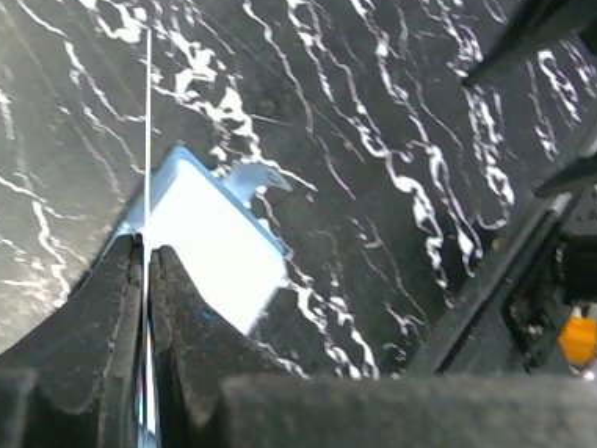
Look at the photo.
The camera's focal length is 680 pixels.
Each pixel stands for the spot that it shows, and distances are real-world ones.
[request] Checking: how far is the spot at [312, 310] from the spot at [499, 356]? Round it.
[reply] Around 22 cm.
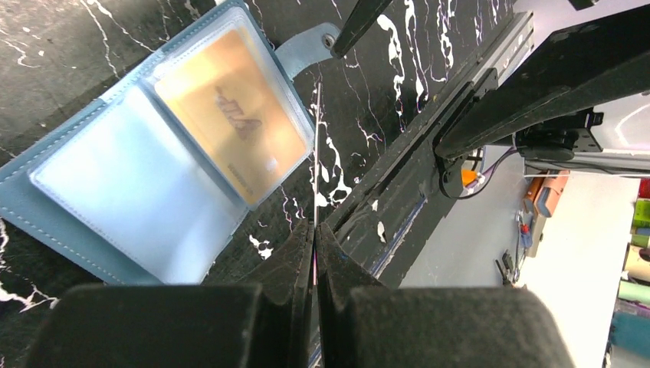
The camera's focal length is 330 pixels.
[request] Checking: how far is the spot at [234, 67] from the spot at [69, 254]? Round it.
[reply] Around 12 cm.
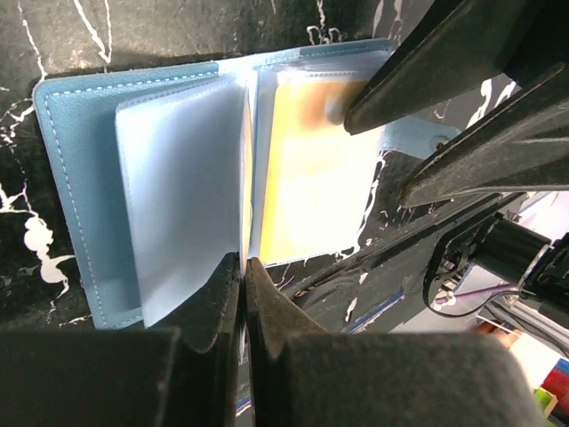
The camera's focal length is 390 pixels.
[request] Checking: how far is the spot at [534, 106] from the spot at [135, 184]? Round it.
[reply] Around 12 cm.
